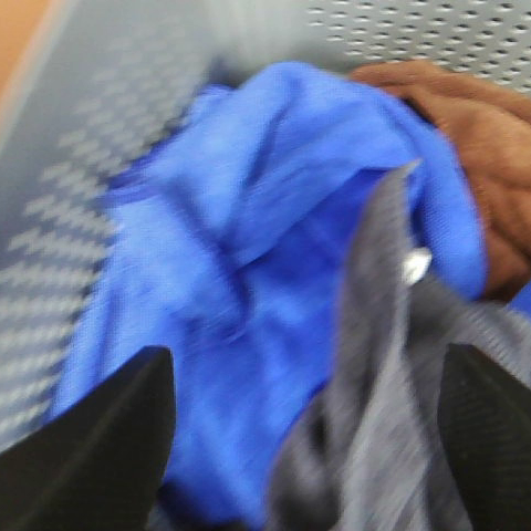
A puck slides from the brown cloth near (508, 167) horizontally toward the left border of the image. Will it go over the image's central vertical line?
yes

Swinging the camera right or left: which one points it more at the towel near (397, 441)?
right

